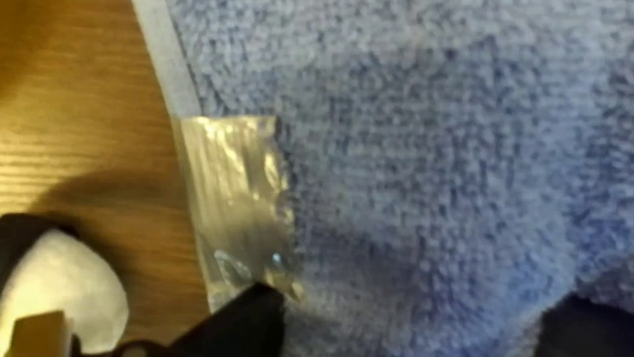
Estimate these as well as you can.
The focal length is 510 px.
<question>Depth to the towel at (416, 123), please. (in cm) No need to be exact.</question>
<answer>12 centimetres</answer>
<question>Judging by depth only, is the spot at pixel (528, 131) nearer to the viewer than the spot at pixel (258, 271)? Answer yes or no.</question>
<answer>yes</answer>
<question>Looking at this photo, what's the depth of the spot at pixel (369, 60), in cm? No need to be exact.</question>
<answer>12 centimetres</answer>
